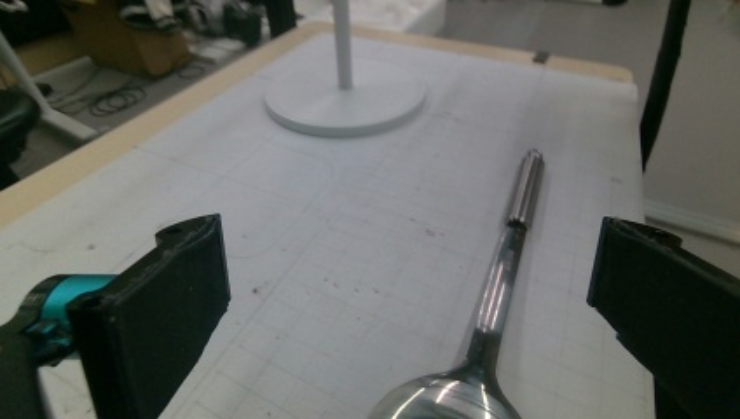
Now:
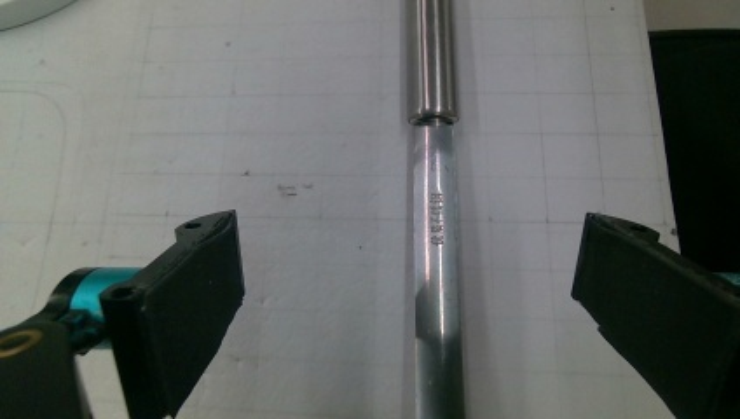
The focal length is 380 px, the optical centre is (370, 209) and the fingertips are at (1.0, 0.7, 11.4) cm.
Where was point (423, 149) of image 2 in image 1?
[506, 240]
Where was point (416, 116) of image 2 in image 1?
[509, 219]
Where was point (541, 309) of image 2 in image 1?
[557, 330]
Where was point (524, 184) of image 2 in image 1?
[560, 271]
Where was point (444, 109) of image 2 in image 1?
[525, 220]
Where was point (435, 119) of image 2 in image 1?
[518, 225]
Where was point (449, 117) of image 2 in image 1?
[526, 226]
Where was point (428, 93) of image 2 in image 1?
[518, 210]
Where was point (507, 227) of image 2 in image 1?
[545, 286]
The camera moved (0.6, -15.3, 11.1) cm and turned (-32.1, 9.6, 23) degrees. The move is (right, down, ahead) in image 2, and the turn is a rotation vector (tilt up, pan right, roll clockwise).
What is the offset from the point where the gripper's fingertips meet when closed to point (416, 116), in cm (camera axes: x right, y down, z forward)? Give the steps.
Same point in image 1: (509, 219)
Lens distortion: small
Without the rotation = (509, 219) rotated by (32.1, -9.6, -23) degrees = (405, -60)
Parallax in y = -60 − 116 = -176 px
Pixels from centre = -60 − 209 = -269 px
Depth = (focal length × move down − pixels from centre × move ahead) / parallax = (380 × (-15.3) − (-269) × 11.1) / (-176) = (-5814 − (-2985.9)) / (-176) = -2828.1 / (-176) = 16.1 cm
Right of the camera = (x − centre x) × depth / focal length = (416 − 370) × 16.1 / 380 = 1.9 cm
Down from the camera = (y − centre y) × depth / focal length = (116 − 209) × 16.1 / 380 = -3.9 cm
Offset = (right, down, depth) − fingertips = (1.9, -3.9, 16.1) − (1.0, 0.7, 11.4) = (0.9, -4.6, 4.7) cm
Would the fingertips close on that exact spot? no
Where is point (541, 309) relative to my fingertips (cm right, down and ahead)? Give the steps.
Same point in image 1: (557, 330)
Lens distortion: small
Without the rotation = (557, 330) rotated by (32.1, -9.6, -23) degrees = (476, 47)
Parallax in y = 47 − 309 = -262 px
Pixels from centre = 47 − 209 = -162 px
Depth = (focal length × move down − pixels from centre × move ahead) / parallax = (380 × (-15.3) − (-162) × 11.1) / (-262) = (-5814 − (-1798.2)) / (-262) = -4015.8 / (-262) = 15.3 cm
Right of the camera = (x − centre x) × depth / focal length = (541 − 370) × 15.3 / 380 = 6.9 cm
Down from the camera = (y − centre y) × depth / focal length = (309 − 209) × 15.3 / 380 = 4.0 cm
Offset = (right, down, depth) − fingertips = (6.9, 4.0, 15.3) − (1.0, 0.7, 11.4) = (5.9, 3.3, 3.9) cm
Would the fingertips close on that exact spot? no
